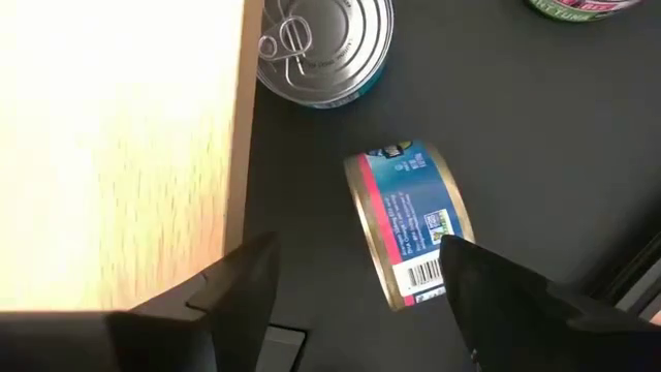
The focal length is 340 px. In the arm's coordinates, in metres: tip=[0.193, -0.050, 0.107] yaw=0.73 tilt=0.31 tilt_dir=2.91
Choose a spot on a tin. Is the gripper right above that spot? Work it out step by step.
Tin: at (403, 185)
Where the gripper would land: (370, 225)
Error right in the picture ~ 0.013 m
Error up in the picture ~ 0.016 m
Picture right, in the arm's axes = (cos(yaw), sin(yaw)) = (cos(0.73), sin(0.73)) = (0.745, 0.667)
Picture up, in the arm's axes = (-sin(yaw), cos(yaw)) = (-0.667, 0.745)
Move = error right * picture right + error up * picture up = 0.013 * (0.745, 0.667) + 0.016 * (-0.667, 0.745) = (-0.001, 0.021) m
Goal = tip + move = (0.193, -0.050) + (-0.001, 0.021) = (0.192, -0.029) m
Length of the move = sqrt((-0.001)**2 + 0.021**2) = 0.021 m
Lined up (within 0.02 m)? 0.021 >= 0.02, so no
